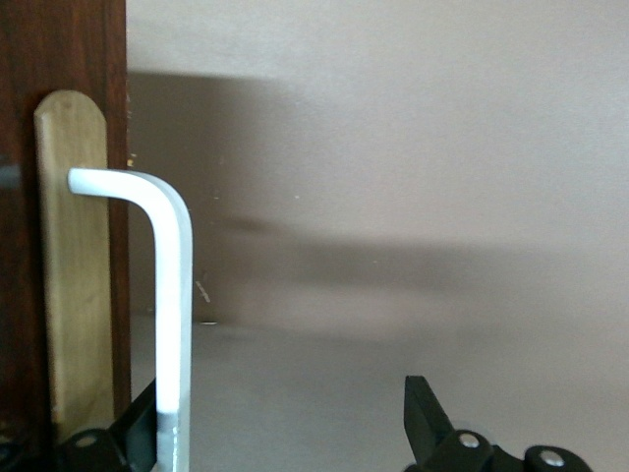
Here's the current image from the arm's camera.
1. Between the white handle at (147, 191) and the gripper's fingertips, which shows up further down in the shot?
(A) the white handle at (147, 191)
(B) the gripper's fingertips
(B) the gripper's fingertips
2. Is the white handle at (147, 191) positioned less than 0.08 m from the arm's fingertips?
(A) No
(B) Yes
(A) No
